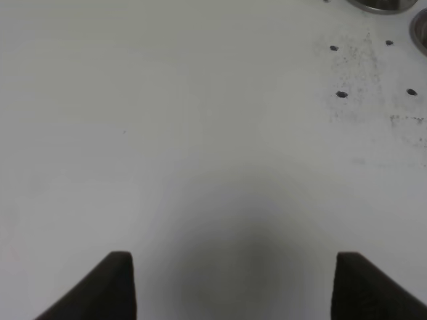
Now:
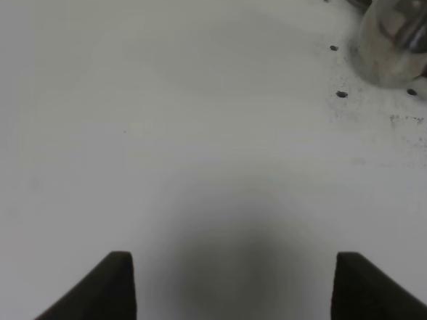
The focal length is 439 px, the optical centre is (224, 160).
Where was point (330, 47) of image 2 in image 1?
[330, 47]
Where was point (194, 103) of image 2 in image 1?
[193, 103]
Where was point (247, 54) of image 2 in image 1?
[247, 54]
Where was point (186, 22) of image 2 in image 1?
[186, 22]
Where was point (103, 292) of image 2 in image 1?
on the gripper
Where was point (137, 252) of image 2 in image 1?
[135, 251]
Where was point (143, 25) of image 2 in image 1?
[143, 25]
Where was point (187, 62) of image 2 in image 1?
[187, 62]
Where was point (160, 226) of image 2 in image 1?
[160, 225]
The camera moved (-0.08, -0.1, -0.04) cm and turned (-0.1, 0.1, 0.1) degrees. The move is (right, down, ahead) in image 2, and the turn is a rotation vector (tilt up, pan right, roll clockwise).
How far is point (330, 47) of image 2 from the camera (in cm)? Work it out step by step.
In image 1: (330, 47)
Lens distortion: small
With the camera's turn undone = (330, 47) rotated by (0.1, -0.1, -0.1) degrees = (329, 46)
Disparity in x = 329 - 330 = -1 px, too small to triangulate
Depth ~ 46.1 cm
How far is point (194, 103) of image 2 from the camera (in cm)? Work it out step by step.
In image 1: (193, 103)
Lens distortion: small
With the camera's turn undone = (193, 103) rotated by (0.1, -0.1, -0.1) degrees = (192, 102)
Disparity in x = 192 - 194 = -2 px, too small to triangulate
Depth ~ 40.8 cm
